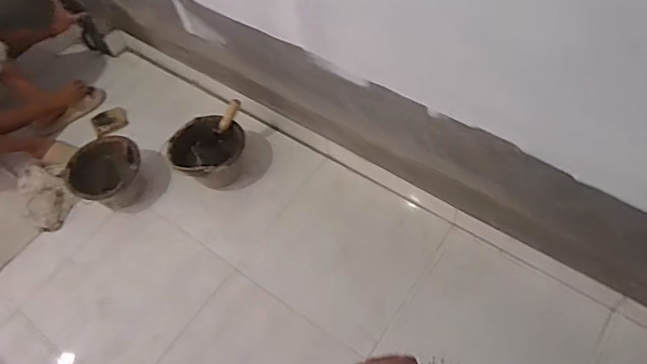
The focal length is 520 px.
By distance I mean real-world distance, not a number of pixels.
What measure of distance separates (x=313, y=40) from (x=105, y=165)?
2.755ft

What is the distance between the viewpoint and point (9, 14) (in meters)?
1.83

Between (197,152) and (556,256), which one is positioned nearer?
(556,256)

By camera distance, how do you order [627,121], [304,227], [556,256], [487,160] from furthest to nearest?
1. [304,227]
2. [556,256]
3. [487,160]
4. [627,121]

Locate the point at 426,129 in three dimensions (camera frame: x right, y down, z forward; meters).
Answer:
(0.288, -0.145, 1.427)

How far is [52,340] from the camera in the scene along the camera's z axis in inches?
62.88

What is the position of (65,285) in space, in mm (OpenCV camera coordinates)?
(-827, 332, 1714)

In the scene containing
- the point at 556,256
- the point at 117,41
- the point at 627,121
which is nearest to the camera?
the point at 627,121

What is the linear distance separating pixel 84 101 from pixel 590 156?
1.75 metres

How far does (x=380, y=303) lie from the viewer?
1.54m

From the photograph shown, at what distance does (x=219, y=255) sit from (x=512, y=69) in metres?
1.05

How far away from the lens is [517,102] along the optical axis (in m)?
1.13

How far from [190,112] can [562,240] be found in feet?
4.64

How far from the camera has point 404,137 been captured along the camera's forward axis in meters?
1.53

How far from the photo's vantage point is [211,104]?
205.2cm

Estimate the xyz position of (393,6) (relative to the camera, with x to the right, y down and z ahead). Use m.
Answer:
(0.157, -0.389, 1.131)

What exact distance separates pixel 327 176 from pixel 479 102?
2.539ft

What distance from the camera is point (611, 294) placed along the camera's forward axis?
1.43 metres

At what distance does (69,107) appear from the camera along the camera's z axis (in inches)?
76.81

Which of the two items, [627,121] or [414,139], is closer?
[627,121]

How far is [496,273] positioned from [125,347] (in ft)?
3.64

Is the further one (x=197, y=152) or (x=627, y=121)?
(x=197, y=152)

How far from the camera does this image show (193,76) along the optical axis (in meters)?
2.04
